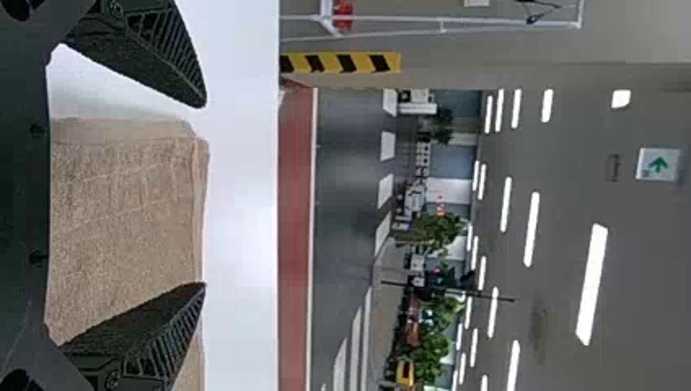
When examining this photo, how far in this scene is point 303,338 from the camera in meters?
3.35

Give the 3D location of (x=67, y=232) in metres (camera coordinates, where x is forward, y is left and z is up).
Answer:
(0.221, 0.176, -0.024)

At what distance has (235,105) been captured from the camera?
0.40m

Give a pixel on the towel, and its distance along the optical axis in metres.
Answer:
[129, 220], 0.265 metres

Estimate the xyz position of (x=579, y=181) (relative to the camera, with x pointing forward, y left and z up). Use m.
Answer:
(4.205, -2.806, 0.148)

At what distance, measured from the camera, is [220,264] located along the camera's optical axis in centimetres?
39.8

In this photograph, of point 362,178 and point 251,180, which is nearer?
point 251,180

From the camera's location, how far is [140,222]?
276 millimetres

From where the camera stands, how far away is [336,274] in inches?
167.08

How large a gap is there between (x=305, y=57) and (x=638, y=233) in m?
3.02

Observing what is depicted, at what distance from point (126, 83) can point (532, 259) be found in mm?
6586

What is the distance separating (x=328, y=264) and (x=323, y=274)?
17.0cm

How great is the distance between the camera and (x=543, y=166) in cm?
565.6

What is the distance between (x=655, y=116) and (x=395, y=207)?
663.9 centimetres

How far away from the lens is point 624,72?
1.80m

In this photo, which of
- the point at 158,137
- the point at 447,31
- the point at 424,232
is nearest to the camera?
the point at 158,137

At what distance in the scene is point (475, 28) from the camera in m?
1.64

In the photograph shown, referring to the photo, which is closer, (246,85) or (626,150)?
(246,85)
